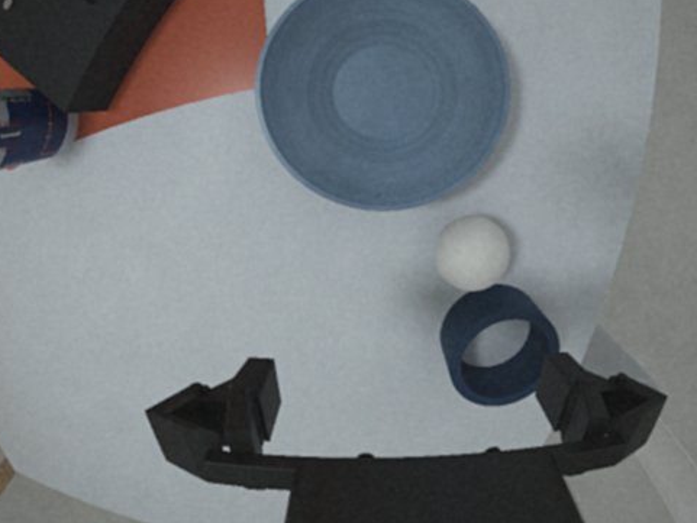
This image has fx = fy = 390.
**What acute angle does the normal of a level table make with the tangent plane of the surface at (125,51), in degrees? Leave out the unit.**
0

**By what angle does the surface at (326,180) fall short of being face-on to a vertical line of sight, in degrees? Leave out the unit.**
52

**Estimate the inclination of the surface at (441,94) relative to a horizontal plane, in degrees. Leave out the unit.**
36

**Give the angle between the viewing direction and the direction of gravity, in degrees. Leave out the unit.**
20

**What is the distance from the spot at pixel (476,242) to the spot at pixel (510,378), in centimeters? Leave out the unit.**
14.5

